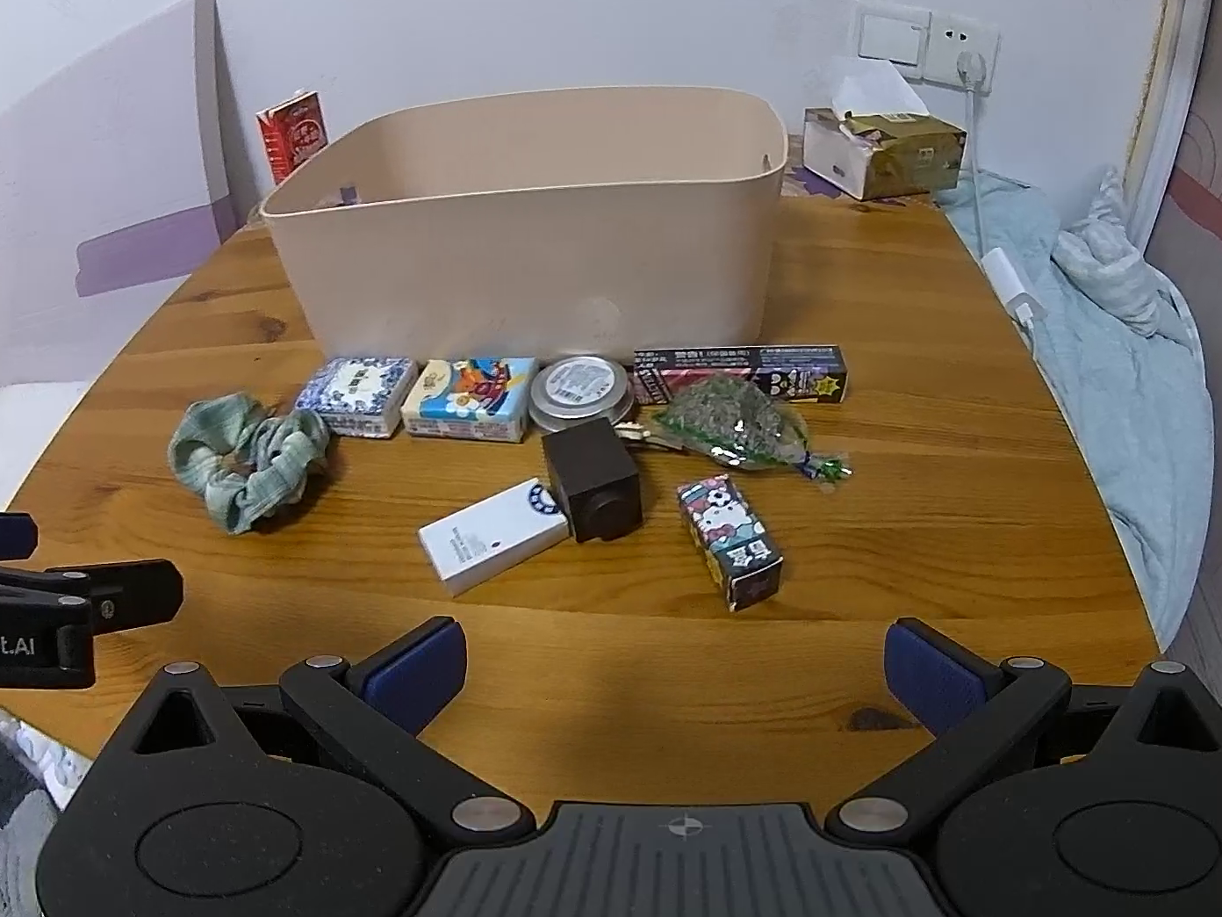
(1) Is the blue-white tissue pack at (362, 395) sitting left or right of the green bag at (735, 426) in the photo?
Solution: left
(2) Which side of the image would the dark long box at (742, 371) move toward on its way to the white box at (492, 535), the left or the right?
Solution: left
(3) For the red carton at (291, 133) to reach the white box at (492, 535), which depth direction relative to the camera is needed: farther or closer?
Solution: closer
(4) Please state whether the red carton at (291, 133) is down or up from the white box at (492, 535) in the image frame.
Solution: up
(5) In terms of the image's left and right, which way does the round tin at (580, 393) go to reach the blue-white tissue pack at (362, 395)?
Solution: left
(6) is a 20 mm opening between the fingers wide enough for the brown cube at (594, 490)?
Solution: nope
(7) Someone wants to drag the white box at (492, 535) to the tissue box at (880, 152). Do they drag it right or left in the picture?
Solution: right
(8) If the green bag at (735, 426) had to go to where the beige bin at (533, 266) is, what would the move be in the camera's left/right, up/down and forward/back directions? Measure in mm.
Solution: left by 96 mm, then up by 79 mm, then forward by 6 mm
